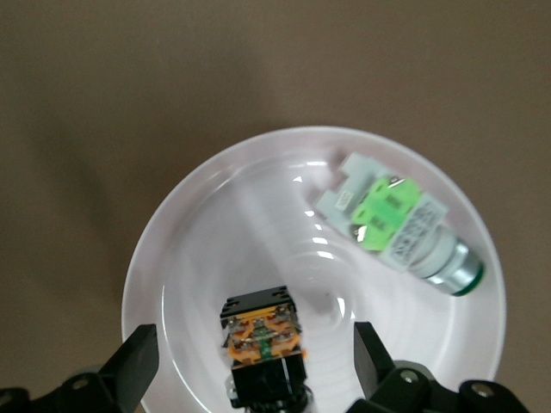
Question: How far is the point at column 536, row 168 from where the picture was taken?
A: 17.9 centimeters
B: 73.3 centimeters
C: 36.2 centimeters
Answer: A

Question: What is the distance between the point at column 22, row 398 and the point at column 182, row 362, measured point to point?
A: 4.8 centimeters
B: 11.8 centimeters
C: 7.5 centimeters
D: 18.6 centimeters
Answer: C

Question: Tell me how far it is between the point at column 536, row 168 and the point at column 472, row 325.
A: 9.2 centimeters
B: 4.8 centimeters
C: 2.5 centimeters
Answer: A

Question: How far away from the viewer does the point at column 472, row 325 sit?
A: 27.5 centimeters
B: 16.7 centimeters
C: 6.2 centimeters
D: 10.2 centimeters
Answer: B

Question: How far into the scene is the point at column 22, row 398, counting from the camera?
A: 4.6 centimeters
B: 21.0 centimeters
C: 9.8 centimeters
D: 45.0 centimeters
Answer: C

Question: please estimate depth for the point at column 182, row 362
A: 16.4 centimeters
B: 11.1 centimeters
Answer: A

